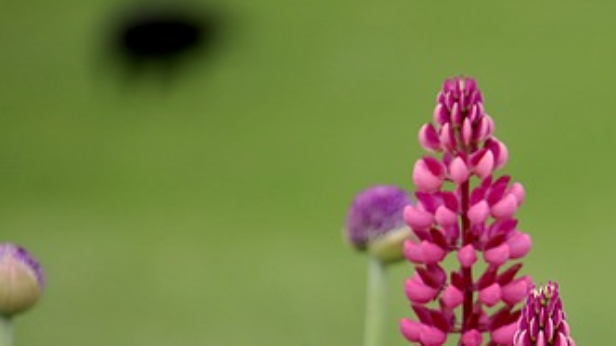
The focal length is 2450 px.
The camera sees the tiny bud @ x=380, y=222 at a depth of 1.51 metres.
The spot at pixel x=549, y=324 appears at a camera distance of 1.13 metres.
The spot at pixel x=441, y=192 has a depth from the camera of 1.27 metres.
From the lens, the spot at pixel x=469, y=294 is about 1.26 metres away.
Relative to the camera, the spot at pixel x=0, y=259 sits at a depth of 1.38 metres.
As the crow flies, the tiny bud @ x=380, y=222 to the spot at pixel x=469, y=294 is 0.27 metres.
